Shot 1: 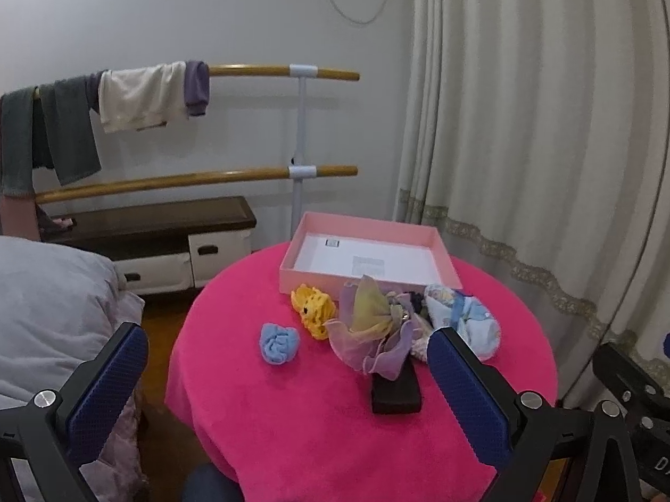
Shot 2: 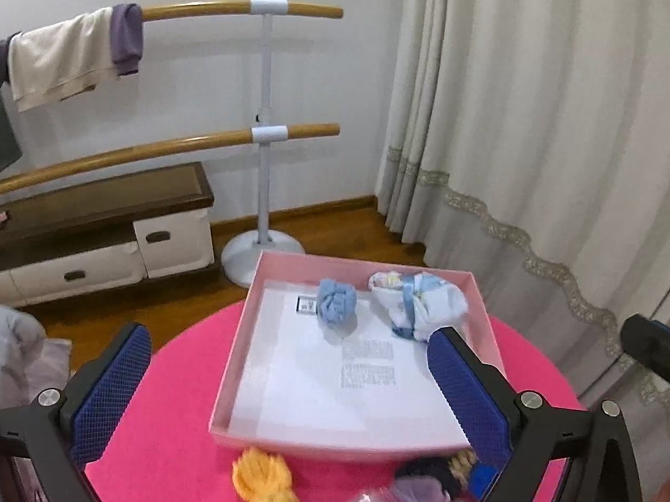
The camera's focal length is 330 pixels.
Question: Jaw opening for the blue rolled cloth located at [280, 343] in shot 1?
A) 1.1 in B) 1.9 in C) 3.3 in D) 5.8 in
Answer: B)

